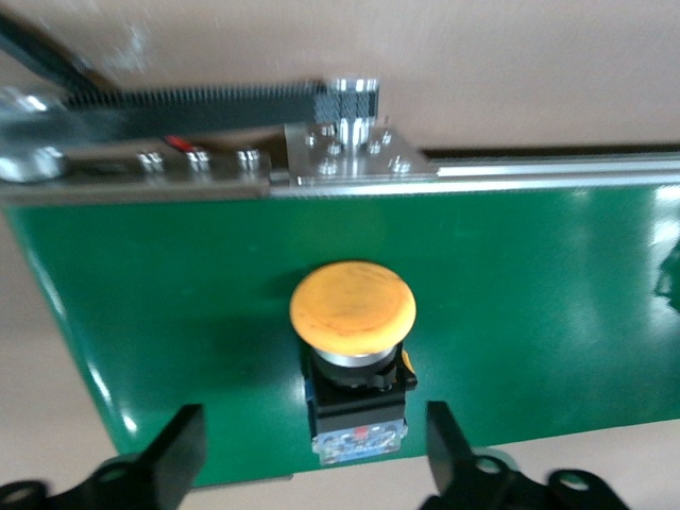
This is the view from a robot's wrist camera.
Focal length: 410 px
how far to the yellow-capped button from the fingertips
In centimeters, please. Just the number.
5.8

